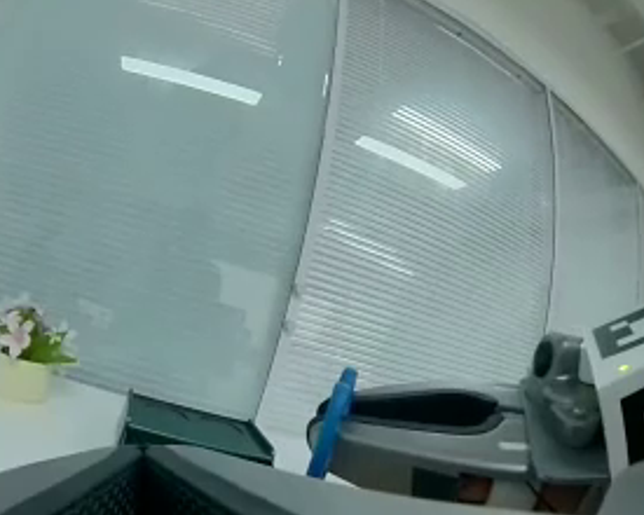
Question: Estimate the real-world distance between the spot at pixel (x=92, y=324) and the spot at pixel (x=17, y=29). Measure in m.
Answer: Roughly 0.91 metres.

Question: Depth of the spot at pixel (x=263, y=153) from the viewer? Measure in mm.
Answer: The spot at pixel (x=263, y=153) sits about 961 millimetres away.

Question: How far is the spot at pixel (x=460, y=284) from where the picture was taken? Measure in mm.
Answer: The camera is 1261 millimetres from the spot at pixel (x=460, y=284).

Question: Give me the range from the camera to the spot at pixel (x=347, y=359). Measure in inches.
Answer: 41 inches or so.

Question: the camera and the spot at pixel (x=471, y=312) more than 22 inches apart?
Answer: Yes

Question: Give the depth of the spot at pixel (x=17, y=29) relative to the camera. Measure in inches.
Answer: About 26 inches.

